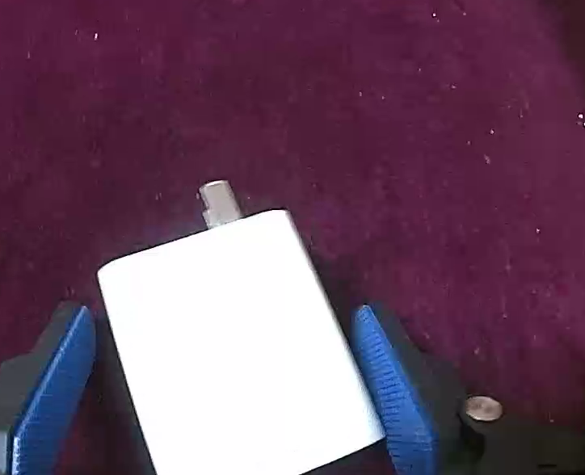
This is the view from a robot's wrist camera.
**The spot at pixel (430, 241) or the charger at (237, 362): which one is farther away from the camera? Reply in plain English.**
the spot at pixel (430, 241)

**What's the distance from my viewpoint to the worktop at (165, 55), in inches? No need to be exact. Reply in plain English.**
Roughly 6 inches from the viewpoint.

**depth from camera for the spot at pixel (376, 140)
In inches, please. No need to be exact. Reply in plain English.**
6 inches or so.

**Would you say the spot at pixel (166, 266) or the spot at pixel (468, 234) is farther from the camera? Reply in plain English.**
The spot at pixel (468, 234) is further.

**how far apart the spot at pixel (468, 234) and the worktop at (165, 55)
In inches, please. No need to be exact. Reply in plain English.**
The distance is about 5 inches.

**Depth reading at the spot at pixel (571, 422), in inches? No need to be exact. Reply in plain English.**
5 inches from the camera.

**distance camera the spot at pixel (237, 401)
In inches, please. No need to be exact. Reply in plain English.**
Estimated at 4 inches.

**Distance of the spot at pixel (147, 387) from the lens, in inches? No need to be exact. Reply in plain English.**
Close to 4 inches.

